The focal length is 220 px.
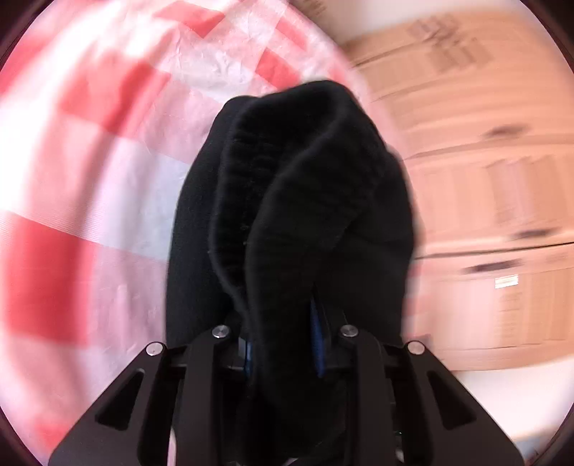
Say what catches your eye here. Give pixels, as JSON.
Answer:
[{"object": "pants", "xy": [297, 201]}]

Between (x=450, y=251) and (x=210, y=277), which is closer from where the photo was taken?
(x=210, y=277)

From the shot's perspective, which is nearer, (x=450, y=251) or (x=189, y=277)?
(x=189, y=277)

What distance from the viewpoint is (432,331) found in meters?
0.589

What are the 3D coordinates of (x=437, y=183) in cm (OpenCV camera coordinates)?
(56.7, -19.7, 67.1)

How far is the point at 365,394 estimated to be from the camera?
0.155 ft

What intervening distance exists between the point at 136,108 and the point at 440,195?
34.11 inches

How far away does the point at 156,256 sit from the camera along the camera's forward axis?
96 millimetres

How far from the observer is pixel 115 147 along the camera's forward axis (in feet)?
0.265

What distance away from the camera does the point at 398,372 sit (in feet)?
0.201

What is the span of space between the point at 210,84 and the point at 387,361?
18.0 centimetres

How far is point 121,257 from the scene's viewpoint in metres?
0.083

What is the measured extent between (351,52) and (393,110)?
0.726 meters

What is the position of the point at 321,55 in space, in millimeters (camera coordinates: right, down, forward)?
(53, -272, 248)

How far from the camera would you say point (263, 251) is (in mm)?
83

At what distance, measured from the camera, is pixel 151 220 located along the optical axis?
96 mm

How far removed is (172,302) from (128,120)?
100 mm

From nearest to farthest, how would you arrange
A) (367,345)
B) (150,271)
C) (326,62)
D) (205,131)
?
1. (367,345)
2. (150,271)
3. (205,131)
4. (326,62)
